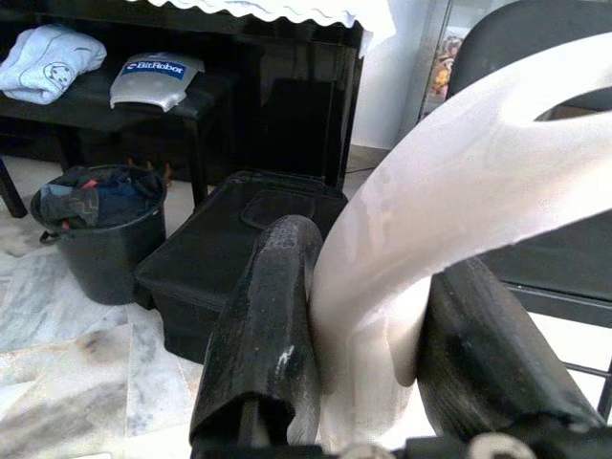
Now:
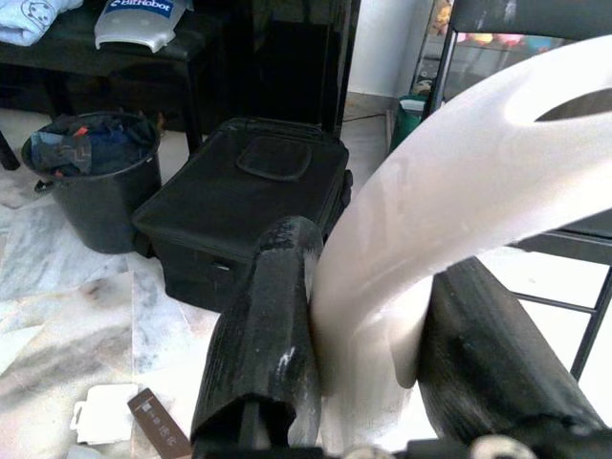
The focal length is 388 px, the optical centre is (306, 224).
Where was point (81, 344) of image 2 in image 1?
[74, 402]
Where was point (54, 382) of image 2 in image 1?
[41, 445]
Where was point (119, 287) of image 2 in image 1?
[117, 340]
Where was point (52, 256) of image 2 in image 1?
[51, 307]
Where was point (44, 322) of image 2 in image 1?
[37, 377]
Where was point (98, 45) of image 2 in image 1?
[113, 104]
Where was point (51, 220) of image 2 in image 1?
[53, 269]
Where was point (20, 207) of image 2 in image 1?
[23, 256]
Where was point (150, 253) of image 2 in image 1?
[151, 305]
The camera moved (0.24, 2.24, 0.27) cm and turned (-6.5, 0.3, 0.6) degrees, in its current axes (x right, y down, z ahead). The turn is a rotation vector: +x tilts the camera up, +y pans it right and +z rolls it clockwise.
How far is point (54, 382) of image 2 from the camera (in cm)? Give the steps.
Match in image 1: (41, 445)
Lens distortion: small
Corrected for the turn = (41, 445) rotated by (6.5, -0.3, -0.6) degrees = (55, 393)
Parallax in y = 393 - 382 = 11 px
Pixels from centre = 393 - 224 = 169 px
Depth = (focal length × move down - pixels from centre × move ahead) / parallax = (388 × 2.24 - 169 × 0.27) / 11 = (869.12 - 45.63) / 11 = 823.49 / 11 = 74.9 cm
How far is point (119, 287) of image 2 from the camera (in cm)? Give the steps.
Match in image 1: (117, 340)
Lens distortion: small
Corrected for the turn = (117, 340) rotated by (6.5, -0.3, -0.6) degrees = (121, 296)
Parallax in y = 296 - 287 = 9 px, too small to triangulate
Depth ≈ 91.7 cm
